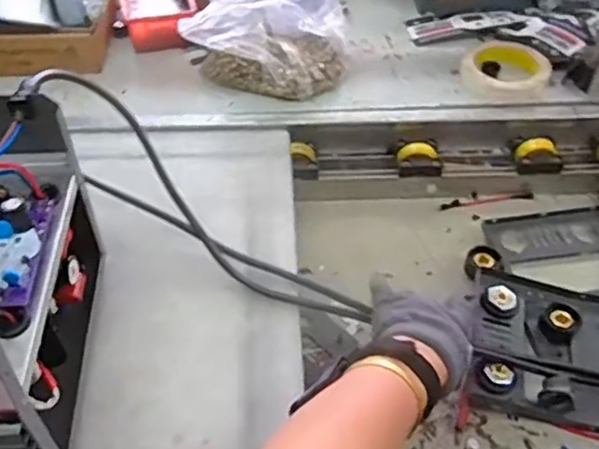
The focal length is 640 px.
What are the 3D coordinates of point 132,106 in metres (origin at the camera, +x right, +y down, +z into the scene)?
(-0.206, -0.145, 0.780)

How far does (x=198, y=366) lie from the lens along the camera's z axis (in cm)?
54.9

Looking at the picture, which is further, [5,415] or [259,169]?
[259,169]

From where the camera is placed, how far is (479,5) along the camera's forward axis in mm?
971

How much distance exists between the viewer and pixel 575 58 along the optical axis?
0.83 meters

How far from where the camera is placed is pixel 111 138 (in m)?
0.74

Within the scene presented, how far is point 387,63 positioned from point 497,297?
36.7 cm

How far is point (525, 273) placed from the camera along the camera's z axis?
0.72m

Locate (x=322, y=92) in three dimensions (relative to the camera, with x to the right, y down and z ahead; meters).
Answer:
(0.027, -0.162, 0.788)

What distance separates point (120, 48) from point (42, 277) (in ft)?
1.70

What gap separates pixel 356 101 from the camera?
802 mm

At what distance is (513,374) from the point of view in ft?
2.01

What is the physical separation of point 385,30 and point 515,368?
20.24 inches

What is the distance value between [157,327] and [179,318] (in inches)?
0.88

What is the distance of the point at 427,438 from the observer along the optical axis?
591mm

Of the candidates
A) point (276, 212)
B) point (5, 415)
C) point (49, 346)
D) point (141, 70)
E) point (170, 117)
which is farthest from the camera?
point (141, 70)

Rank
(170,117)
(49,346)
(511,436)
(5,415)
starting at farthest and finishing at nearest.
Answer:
(170,117), (511,436), (49,346), (5,415)

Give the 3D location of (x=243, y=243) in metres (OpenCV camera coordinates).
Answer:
(-0.058, 0.019, 0.644)

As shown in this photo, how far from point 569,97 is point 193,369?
0.58m

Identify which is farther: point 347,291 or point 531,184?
point 531,184

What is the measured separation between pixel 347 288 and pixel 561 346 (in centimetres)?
22.4

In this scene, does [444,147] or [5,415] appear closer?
[5,415]

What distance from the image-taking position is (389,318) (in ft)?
1.67
